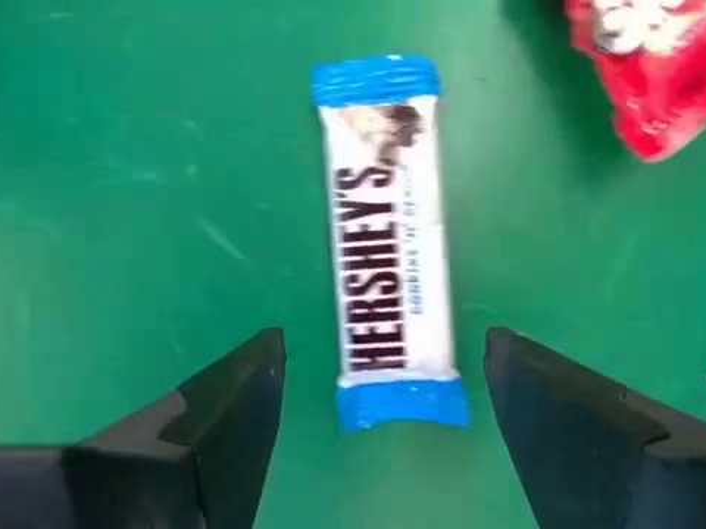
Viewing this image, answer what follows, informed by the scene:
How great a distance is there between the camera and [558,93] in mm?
129

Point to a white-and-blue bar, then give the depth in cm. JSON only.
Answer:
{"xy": [387, 241], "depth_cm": 12.6}

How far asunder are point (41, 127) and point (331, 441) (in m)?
0.116

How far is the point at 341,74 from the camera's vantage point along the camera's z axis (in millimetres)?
126

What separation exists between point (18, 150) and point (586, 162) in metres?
0.154

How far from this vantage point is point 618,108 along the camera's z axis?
0.388ft

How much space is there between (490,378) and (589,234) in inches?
2.14

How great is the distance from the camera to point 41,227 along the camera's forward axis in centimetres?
12.7

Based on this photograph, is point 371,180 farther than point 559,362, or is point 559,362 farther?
point 371,180

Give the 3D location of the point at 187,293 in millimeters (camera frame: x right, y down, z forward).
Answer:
(-45, 8, 128)

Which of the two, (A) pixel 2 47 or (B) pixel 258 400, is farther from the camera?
(A) pixel 2 47

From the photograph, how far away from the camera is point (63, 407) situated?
0.417 feet

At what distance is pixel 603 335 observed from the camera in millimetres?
130

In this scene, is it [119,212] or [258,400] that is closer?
[258,400]

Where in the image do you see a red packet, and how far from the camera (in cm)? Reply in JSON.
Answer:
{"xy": [675, 66], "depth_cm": 11.7}

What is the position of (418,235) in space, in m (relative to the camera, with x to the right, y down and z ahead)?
(0.017, -0.008, 0.126)

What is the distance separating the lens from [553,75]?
12.9 cm

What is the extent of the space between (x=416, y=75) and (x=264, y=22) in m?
0.044

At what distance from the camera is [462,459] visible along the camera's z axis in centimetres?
12.9
